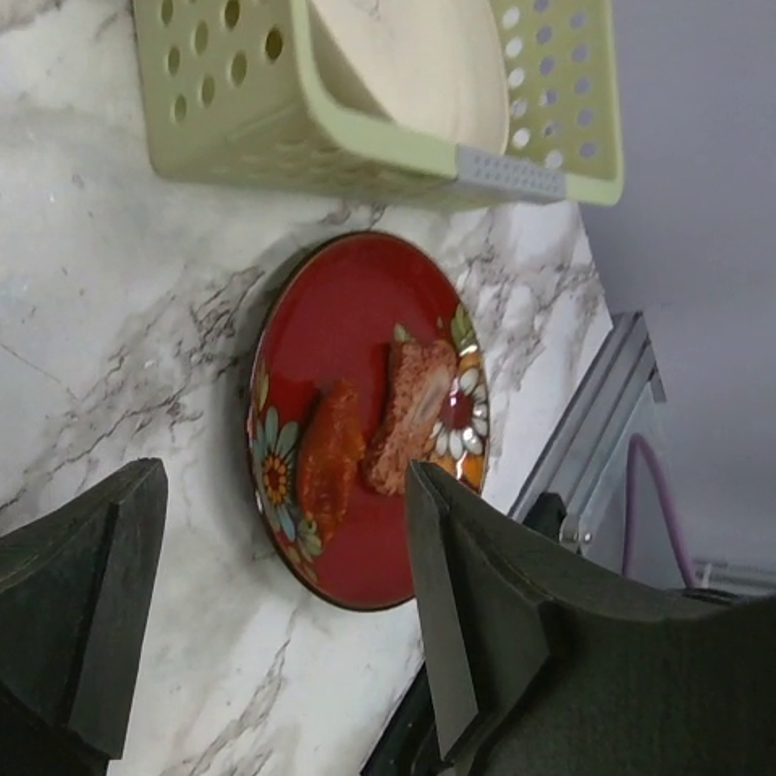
the red plate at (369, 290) sideways correction: Right: 3.2 centimetres.
the pale green basket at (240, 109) distance from fingertips: 9.9 centimetres.
